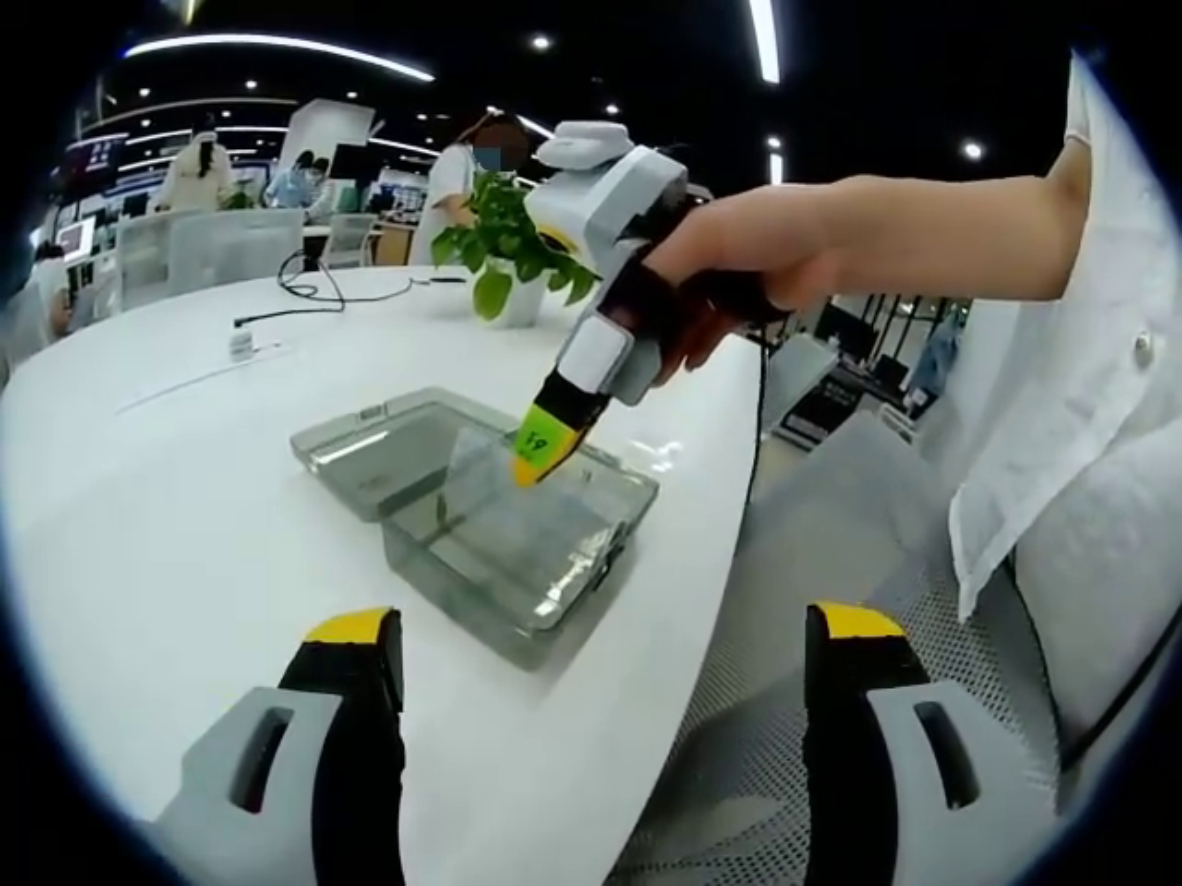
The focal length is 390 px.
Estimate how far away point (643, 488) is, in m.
0.286
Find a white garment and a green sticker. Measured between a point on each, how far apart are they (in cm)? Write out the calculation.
White garment: pixel (453, 174), depth ≈ 124.2 cm
Green sticker: pixel (543, 434), depth ≈ 18.1 cm
Difference in the image plane ≈ 123.2 cm
Depth difference = 124.2 - 18.1 = 106.1 cm
Distance = √(difference in the image plane² + depth difference²) = √(123.2² + 106.1²) = 162.6 cm
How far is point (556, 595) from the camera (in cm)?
22.9
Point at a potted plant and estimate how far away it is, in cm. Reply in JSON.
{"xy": [503, 244], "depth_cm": 61.9}
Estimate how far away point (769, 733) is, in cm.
14.8
